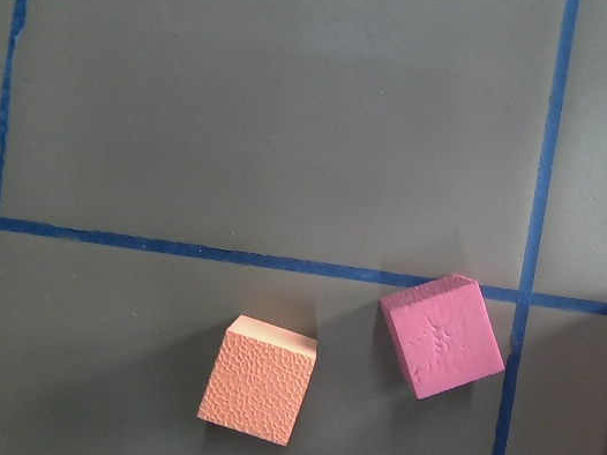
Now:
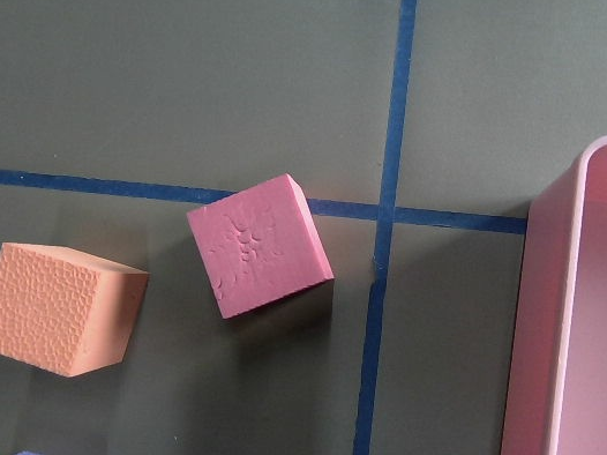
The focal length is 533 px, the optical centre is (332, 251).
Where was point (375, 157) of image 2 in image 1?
[518, 250]
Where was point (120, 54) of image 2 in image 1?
[295, 143]
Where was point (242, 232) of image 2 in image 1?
[437, 329]
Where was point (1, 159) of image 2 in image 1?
[180, 232]
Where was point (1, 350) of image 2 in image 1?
[225, 423]
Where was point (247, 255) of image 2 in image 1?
[440, 348]
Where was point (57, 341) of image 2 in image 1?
[275, 416]
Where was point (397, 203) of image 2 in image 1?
[534, 289]
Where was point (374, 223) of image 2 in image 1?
[514, 305]
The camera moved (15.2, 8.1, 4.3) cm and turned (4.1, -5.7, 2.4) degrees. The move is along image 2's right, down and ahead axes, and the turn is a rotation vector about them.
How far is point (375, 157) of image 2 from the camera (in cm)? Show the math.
Same point in image 1: (518, 250)
Lens distortion: small
With the camera's turn undone = (518, 250) rotated by (-4.1, 5.7, -2.4) degrees = (581, 280)
Shift in x = 581 - 375 = 206 px
Pixels from centre = 581 - 332 = 249 px
Depth = (focal length × move right - pixels from centre × move ahead) / shift = (533 × 15.2 - 249 × 4.3) / 206 = (8101.6 - 1070.7) / 206 = 7030.9 / 206 = 34.1 cm
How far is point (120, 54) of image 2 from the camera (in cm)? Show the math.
Same point in image 1: (295, 143)
Lens distortion: small
With the camera's turn undone = (295, 143) rotated by (-4.1, 5.7, -2.4) degrees = (345, 183)
Shift in x = 345 - 120 = 225 px
Pixels from centre = 345 - 332 = 13 px
Depth = (focal length × move right - pixels from centre × move ahead) / shift = (533 × 15.2 - 13 × 4.3) / 225 = (8101.6 - 55.9) / 225 = 8045.7 / 225 = 35.8 cm
